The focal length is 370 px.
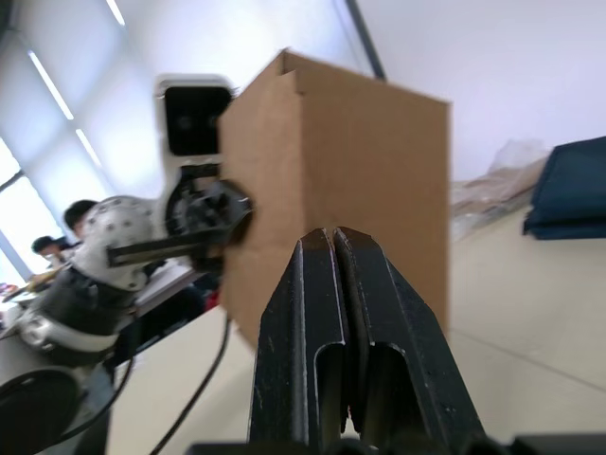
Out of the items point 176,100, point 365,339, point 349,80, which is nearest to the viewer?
point 365,339

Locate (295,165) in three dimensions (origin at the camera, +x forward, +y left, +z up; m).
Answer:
(0.104, 0.003, 0.017)

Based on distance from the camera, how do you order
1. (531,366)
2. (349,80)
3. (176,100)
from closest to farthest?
(349,80) → (176,100) → (531,366)

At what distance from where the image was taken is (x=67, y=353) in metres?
0.258

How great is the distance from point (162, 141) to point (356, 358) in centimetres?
18.4

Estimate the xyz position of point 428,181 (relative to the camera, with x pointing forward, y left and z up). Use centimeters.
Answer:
(13.5, -4.4, 1.6)

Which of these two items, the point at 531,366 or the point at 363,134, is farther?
the point at 531,366

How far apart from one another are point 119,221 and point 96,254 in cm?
2.8

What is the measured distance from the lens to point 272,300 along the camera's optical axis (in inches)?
2.72

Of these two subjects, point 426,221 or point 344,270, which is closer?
point 344,270

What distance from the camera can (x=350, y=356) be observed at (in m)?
0.062

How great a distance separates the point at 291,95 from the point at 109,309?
23.7 centimetres

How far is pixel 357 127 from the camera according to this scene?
11.3 cm

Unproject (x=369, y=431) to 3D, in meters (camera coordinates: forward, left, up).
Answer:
(0.062, -0.011, -0.035)

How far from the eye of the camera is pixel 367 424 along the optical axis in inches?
2.45

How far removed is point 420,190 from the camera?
0.133 meters

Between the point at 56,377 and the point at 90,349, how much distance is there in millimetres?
26

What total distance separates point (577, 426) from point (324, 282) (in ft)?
0.900

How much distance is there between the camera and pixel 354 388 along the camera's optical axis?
6.3cm

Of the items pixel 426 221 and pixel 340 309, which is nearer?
pixel 340 309

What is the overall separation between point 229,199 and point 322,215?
0.053m

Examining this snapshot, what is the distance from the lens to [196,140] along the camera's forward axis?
21.3cm

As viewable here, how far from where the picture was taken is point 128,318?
0.285 metres
